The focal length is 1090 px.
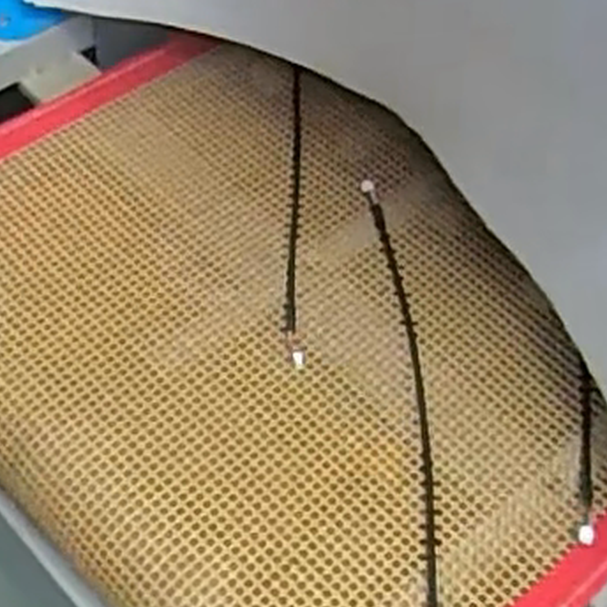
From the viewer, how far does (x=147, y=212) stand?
57.7cm

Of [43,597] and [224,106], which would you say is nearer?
[224,106]

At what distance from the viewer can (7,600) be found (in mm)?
1044

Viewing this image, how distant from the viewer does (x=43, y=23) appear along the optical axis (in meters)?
0.640

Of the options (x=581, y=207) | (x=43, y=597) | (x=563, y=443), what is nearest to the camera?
(x=581, y=207)

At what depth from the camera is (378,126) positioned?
1.952 feet

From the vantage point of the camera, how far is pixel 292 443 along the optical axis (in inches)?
19.69

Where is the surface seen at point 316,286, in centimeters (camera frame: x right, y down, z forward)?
(0.7, -0.8, 55.2)

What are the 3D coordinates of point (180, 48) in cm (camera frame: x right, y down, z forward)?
(-7.3, -15.2, 65.5)

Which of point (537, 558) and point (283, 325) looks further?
point (283, 325)

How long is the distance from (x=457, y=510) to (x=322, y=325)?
0.374 ft

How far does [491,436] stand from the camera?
511 millimetres

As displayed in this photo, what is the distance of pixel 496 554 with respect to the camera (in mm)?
469

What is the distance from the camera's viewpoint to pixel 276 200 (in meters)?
0.589

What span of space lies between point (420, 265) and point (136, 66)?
207 millimetres

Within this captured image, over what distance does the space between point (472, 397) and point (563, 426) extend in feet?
0.147

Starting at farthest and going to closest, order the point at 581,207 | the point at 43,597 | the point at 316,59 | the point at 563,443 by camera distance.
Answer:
the point at 43,597 > the point at 316,59 > the point at 563,443 > the point at 581,207

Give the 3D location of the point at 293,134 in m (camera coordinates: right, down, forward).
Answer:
(-0.006, -0.095, 0.619)

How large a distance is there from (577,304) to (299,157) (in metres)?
0.198

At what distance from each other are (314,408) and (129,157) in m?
0.187

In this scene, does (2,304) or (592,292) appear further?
(2,304)

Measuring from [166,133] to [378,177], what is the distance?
122 millimetres

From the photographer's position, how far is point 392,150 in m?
0.599
